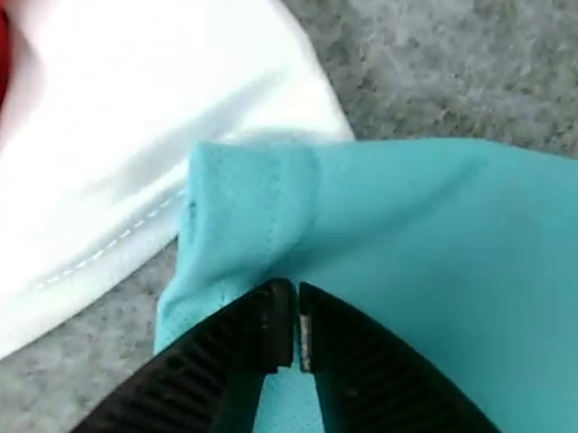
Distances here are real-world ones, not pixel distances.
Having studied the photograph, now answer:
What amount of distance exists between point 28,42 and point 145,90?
2.3cm

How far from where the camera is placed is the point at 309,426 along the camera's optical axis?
12.8 centimetres

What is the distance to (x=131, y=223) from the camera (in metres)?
0.11

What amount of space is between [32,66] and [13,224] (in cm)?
3.0

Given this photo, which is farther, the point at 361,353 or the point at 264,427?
the point at 264,427

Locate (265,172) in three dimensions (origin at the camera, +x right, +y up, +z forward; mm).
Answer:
(-4, 8, 108)

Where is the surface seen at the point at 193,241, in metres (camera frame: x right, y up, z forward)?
(-0.018, -0.005, 0.111)

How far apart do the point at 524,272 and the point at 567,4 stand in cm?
5.4

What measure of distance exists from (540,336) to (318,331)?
0.167 ft

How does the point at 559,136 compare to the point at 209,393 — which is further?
the point at 559,136

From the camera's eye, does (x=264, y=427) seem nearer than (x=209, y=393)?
No

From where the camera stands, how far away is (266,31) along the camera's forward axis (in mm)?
102

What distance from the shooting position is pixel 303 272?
12.1cm

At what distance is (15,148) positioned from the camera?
0.356 feet

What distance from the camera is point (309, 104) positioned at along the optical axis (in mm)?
107

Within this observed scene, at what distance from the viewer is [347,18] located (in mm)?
109

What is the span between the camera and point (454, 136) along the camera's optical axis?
0.12m

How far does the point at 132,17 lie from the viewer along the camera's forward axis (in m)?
0.10

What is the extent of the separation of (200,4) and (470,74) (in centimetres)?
5.3

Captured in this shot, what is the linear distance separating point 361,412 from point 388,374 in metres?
0.01

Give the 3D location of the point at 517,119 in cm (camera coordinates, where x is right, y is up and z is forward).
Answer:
(4.6, 2.0, 11.5)
